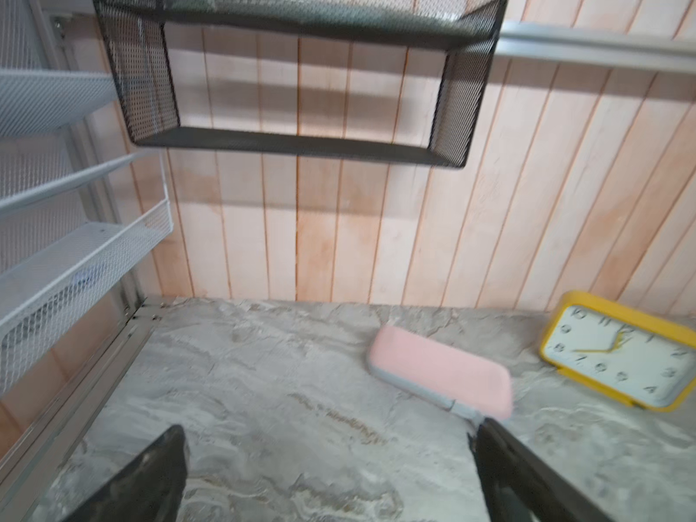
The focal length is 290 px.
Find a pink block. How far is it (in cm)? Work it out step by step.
Position in the image: (457, 379)
Opposite edges: (433, 402), (452, 347)
Size in the image = √((452 − 433)² + (402 − 347)²) = 58 px
Actual size ≈ 6.9 cm
Depth = focal length × actual size / size in the image = 290 × 6.9 / 58 = 34.5 cm
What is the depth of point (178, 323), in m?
0.45
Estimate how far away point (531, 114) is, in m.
0.40
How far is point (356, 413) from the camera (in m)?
0.35
